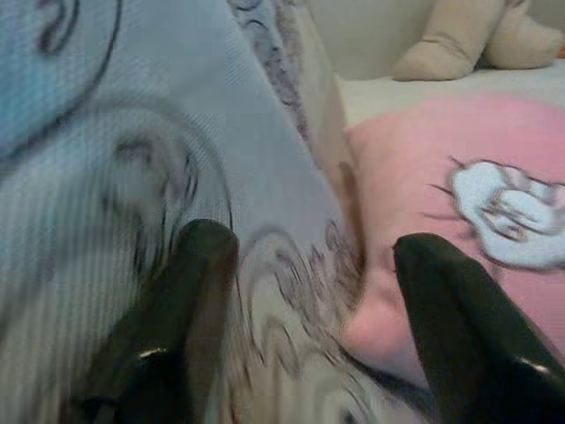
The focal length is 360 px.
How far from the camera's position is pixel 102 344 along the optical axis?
68 mm

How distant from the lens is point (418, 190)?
0.817 ft

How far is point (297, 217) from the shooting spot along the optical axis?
0.586 feet

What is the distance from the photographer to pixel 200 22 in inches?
4.78

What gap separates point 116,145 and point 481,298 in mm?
81

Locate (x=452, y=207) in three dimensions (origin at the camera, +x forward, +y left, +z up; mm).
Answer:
(232, -107, 4)

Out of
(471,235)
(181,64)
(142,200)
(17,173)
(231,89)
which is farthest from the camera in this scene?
(471,235)

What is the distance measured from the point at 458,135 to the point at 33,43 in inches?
11.94

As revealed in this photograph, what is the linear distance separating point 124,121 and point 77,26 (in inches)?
0.80

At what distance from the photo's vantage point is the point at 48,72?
6.8 cm

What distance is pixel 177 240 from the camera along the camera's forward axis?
0.092 metres

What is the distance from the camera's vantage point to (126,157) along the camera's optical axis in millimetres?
81

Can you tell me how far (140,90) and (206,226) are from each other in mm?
38

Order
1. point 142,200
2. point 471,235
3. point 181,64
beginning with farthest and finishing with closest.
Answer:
1. point 471,235
2. point 181,64
3. point 142,200

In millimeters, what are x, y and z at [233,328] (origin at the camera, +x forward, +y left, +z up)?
(107, 16, -34)

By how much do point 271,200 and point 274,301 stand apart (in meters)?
0.042

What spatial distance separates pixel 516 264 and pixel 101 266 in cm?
20.3

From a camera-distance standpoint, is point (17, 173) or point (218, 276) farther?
point (218, 276)

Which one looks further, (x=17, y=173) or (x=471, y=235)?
(x=471, y=235)

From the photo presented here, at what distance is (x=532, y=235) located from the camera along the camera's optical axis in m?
0.208

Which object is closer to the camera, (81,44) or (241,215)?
(81,44)

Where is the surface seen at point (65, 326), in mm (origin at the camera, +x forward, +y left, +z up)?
(66, 41, -21)

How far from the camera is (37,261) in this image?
0.063m
